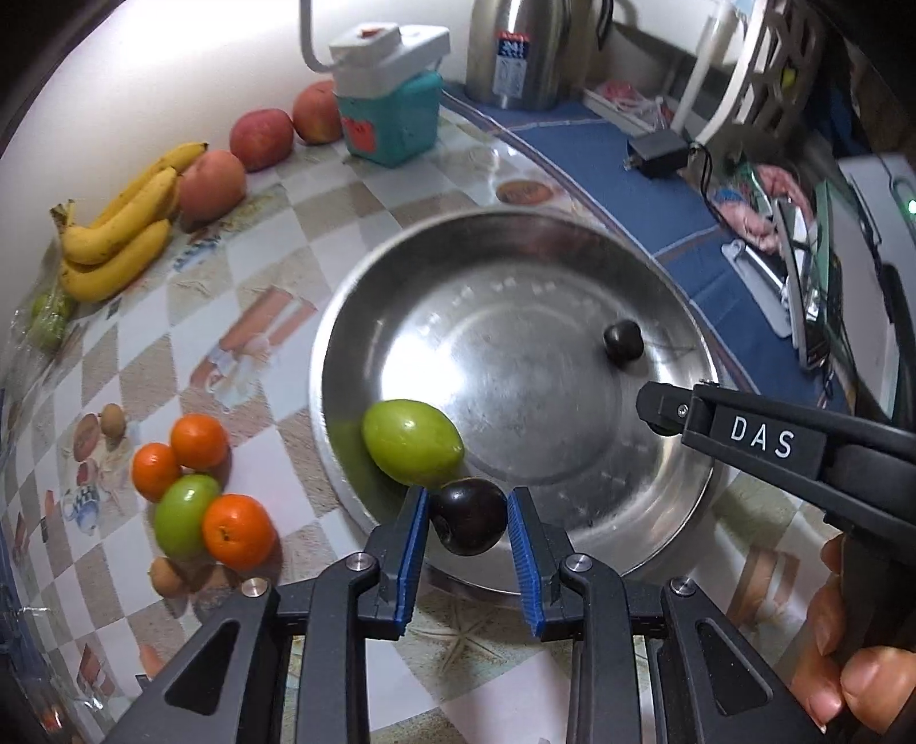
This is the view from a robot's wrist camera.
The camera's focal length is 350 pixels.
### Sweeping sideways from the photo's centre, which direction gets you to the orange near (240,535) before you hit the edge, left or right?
Left

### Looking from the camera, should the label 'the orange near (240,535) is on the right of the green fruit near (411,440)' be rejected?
Yes

